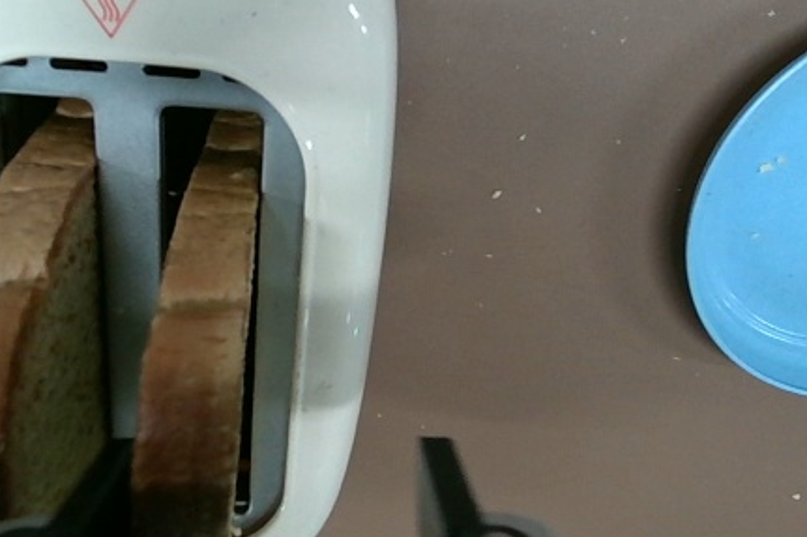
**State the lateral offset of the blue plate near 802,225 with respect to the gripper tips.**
Just about 23.9 cm right.

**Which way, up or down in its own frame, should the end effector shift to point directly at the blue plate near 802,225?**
Move the gripper up.

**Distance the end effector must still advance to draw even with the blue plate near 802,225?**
Something like 18.4 cm.

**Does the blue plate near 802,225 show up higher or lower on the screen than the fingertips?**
The blue plate near 802,225 is higher in the picture.

